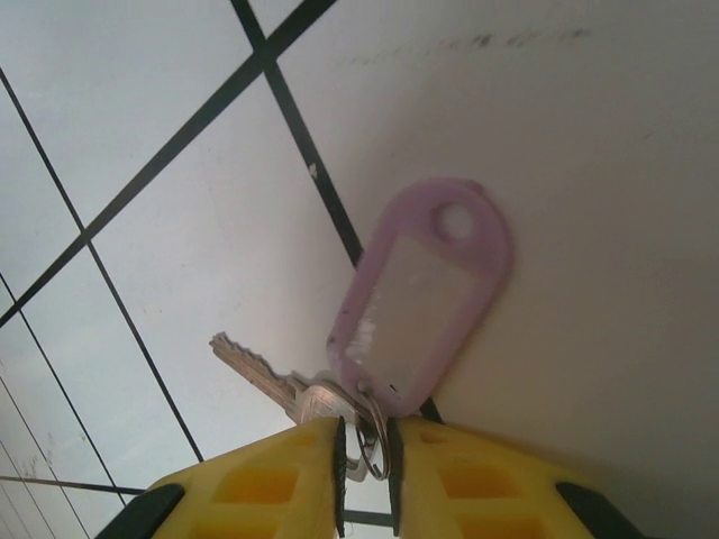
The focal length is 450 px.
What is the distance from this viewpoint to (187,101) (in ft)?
0.310

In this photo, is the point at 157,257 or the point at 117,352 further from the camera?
the point at 117,352

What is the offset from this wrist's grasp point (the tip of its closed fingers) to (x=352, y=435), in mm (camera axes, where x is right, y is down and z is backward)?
(-4, 2, -7)

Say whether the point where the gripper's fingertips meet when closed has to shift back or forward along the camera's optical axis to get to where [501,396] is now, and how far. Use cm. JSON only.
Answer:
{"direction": "back", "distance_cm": 1.8}

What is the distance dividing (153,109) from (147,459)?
142 millimetres

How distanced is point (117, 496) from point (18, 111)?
0.593 feet

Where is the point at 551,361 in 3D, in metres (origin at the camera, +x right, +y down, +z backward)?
(0.029, 0.013, -0.068)

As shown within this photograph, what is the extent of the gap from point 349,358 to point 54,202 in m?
0.122

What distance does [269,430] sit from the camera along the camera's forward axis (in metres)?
0.119

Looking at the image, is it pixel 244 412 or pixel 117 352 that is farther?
pixel 117 352

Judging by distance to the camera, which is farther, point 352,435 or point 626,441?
point 352,435

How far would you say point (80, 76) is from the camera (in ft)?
0.374

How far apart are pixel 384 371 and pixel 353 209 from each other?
32 millimetres

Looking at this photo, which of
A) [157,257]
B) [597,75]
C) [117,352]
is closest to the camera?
[597,75]

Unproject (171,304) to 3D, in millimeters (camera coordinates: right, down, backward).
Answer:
(-54, 9, -126)

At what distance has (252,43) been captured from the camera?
0.261 feet

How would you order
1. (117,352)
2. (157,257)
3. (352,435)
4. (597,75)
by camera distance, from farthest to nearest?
1. (117,352)
2. (157,257)
3. (352,435)
4. (597,75)

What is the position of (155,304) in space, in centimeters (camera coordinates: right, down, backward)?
(-6.0, 0.9, -13.1)

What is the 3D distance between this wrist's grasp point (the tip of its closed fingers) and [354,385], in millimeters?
11

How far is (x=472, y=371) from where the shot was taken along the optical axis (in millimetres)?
76

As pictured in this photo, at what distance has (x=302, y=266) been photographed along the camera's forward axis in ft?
0.299

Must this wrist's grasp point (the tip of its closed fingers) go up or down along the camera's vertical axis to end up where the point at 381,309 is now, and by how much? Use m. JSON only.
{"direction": "up", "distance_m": 0.028}

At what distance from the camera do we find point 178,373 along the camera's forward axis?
0.138 meters

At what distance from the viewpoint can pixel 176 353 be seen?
0.439 ft

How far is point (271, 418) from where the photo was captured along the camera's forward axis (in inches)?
4.59

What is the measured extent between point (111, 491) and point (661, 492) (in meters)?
0.242
